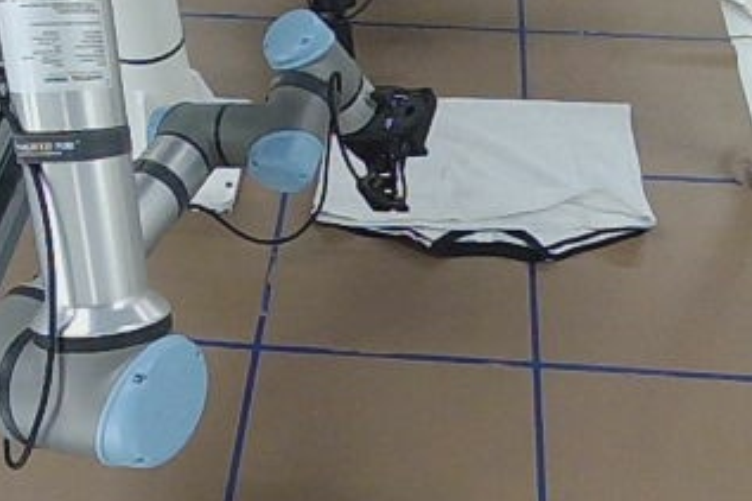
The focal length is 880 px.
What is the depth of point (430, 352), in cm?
125.4
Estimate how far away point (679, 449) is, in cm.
116.1
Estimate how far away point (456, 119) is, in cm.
152.2
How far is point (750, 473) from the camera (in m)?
1.14
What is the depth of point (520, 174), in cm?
145.5
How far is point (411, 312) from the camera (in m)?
1.29
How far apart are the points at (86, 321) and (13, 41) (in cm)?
21.2
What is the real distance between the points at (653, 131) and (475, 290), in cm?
49.6
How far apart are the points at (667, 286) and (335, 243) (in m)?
0.51
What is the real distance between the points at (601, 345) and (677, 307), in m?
0.14
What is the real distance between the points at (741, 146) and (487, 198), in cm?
46.6
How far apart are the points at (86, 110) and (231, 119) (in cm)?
35.3
